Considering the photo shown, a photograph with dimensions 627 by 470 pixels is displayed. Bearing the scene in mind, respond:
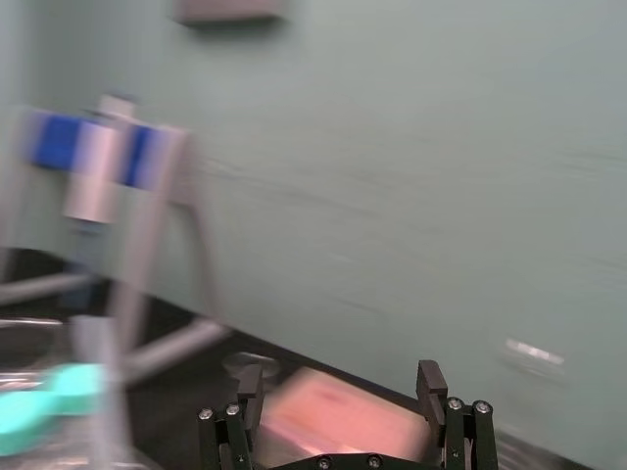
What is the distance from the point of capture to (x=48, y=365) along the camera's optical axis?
29.0cm

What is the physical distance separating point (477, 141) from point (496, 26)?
0.165m

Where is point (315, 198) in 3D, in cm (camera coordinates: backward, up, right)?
(-75.3, 8.4, -0.3)

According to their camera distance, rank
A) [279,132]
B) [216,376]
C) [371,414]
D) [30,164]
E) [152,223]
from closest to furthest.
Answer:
1. [371,414]
2. [152,223]
3. [216,376]
4. [30,164]
5. [279,132]

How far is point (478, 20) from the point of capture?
1.883 feet

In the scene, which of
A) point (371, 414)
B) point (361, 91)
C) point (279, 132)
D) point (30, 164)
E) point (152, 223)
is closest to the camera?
point (371, 414)

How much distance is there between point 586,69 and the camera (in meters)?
0.523

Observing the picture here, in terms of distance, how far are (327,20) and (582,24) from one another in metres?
0.390

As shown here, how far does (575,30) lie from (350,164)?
0.376m

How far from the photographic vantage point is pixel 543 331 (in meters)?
0.603

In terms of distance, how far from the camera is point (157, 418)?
0.372 m

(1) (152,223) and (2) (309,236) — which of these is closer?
(1) (152,223)

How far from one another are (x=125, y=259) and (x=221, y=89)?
0.544 meters

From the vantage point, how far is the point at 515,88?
1.855 feet

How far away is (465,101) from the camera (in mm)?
600

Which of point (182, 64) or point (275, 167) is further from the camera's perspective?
point (182, 64)

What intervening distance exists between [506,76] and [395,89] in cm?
16.9

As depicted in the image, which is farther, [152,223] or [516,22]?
[516,22]

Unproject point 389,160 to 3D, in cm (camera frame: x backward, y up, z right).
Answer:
(-67.2, 14.1, 12.5)

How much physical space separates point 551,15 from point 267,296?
27.32 inches

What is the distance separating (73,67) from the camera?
1.027 metres

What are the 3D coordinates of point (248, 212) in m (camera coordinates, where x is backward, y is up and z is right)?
(-0.836, 0.061, -0.149)

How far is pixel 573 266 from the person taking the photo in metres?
0.568
